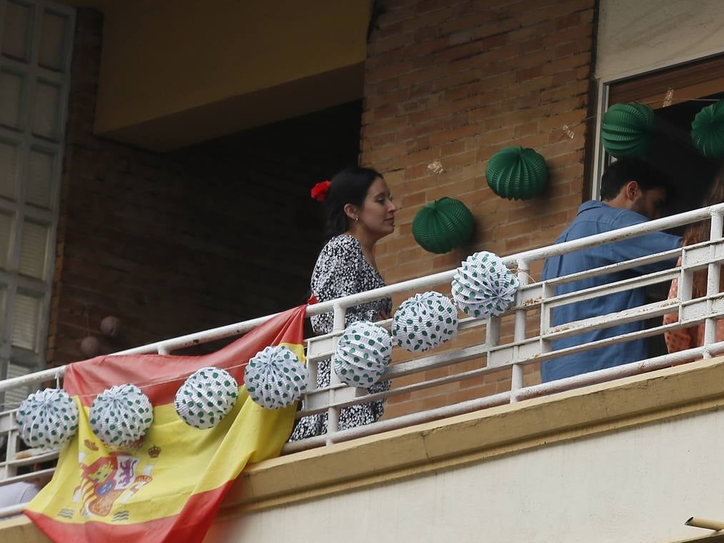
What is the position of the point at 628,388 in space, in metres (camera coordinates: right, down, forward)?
(1.02, 0.44, 14.53)

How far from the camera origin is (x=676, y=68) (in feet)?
66.4

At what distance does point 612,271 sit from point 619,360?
69cm

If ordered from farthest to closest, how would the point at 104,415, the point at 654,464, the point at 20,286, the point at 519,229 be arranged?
the point at 20,286 → the point at 519,229 → the point at 104,415 → the point at 654,464

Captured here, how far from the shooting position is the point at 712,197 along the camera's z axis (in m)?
15.5

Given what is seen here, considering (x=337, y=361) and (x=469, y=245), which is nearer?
(x=337, y=361)

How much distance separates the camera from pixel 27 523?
1785 cm

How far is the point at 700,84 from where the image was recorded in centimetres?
1999

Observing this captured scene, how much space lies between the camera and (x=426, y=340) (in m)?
15.9

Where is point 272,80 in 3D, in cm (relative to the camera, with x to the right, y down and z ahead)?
(-56, -120, 2394)

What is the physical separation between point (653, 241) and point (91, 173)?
983 cm

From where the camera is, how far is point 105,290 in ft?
82.7

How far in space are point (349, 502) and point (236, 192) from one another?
10861 millimetres

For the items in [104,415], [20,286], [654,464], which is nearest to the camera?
[654,464]

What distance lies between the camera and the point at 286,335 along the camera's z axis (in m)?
17.0

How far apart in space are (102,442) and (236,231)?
9.09 meters

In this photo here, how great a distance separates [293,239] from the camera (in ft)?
89.0

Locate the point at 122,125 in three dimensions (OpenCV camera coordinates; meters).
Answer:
(-1.58, -0.96, 25.19)

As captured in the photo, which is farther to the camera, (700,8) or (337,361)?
(700,8)

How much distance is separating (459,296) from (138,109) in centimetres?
961

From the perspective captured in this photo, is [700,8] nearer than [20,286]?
Yes

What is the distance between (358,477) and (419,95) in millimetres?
6699

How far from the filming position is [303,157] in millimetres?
27320
